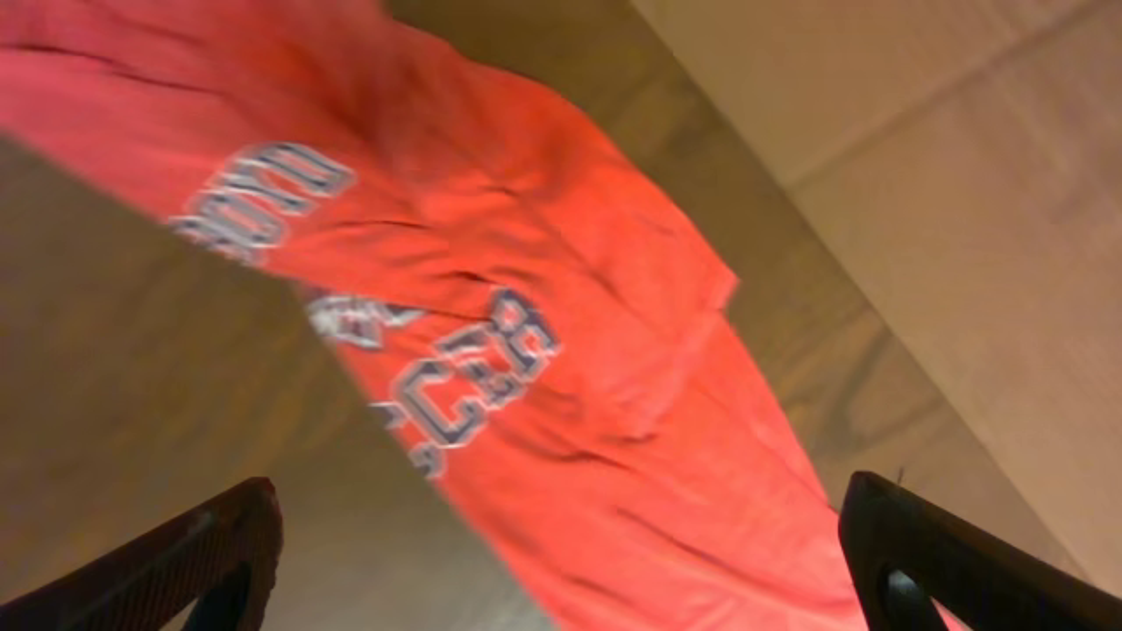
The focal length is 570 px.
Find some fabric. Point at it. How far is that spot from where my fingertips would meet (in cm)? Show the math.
Where the fingertips would meet: pixel (554, 521), depth: about 9.5 cm
Fabric: pixel (363, 163), depth: about 32.3 cm
Ahead = object depth - fingertip depth = 32.3 - 9.5 = 22.8 cm
Right of the fingertips: about -10.9 cm
Down from the fingertips: about -12.0 cm
Total distance = sqrt(ahead^2 + right^2 + down^2) = sqrt(22.8^2 + (-10.9)^2 + (-12.0)^2) = 28.0 cm
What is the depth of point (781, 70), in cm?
38.2
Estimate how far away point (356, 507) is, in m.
0.297
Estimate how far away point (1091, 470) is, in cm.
39.6
